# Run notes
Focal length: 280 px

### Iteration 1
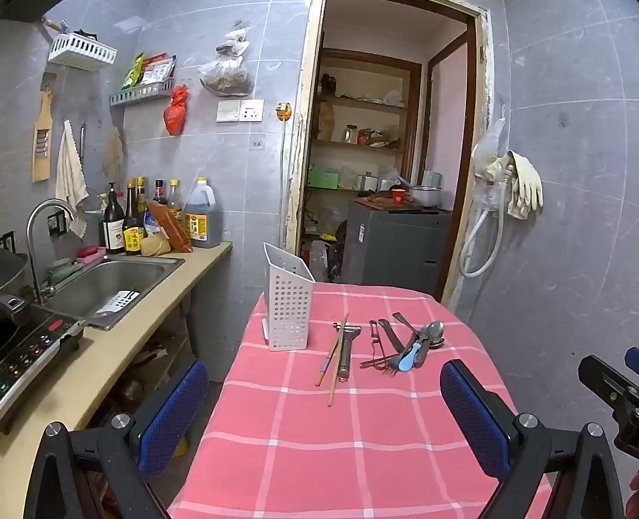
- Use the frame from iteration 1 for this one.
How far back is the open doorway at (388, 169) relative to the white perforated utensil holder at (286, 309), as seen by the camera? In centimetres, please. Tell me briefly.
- Around 182.1 centimeters, I think.

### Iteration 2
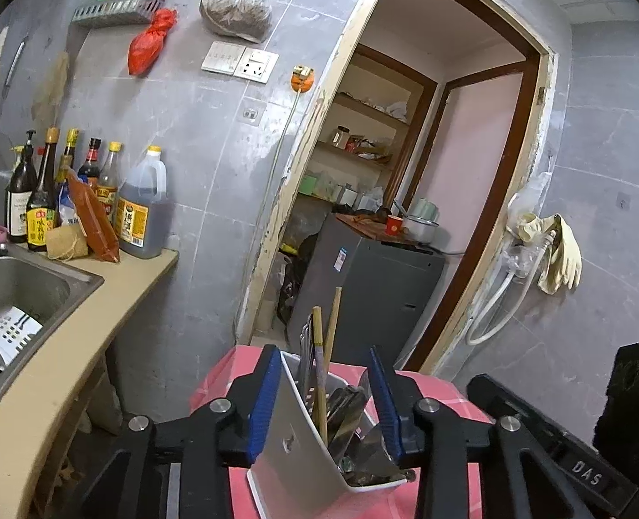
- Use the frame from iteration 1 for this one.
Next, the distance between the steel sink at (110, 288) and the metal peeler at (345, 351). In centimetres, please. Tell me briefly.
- Straight line: 82.7 centimeters.
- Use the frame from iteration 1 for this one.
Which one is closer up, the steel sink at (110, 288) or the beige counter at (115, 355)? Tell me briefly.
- The beige counter, it seems.
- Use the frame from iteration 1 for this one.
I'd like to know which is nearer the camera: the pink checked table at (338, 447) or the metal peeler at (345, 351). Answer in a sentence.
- The pink checked table is closer.
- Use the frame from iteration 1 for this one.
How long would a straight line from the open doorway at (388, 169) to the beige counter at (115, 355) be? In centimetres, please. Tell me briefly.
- Somewhere around 231.8 centimeters.
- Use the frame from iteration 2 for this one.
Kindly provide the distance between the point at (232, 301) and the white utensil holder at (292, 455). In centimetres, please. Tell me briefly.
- Somewhere around 62.2 centimeters.
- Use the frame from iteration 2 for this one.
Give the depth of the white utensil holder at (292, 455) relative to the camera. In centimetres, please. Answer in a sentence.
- It's about 15.3 centimeters away.
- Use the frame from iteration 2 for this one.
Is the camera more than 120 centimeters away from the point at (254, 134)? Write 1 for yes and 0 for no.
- 0
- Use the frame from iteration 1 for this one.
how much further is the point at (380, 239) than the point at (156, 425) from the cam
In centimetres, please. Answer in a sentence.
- It's 136.1 centimeters deeper.
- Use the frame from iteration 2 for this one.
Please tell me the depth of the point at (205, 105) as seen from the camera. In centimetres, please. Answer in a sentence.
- It's 55.7 centimeters away.
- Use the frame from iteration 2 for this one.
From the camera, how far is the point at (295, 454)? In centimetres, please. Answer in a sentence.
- The point at (295, 454) sits about 15.2 centimeters away.
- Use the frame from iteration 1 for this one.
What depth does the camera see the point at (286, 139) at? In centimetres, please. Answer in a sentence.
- It's 93.8 centimeters away.
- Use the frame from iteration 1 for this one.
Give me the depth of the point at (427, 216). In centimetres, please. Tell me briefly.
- 141.8 centimeters.
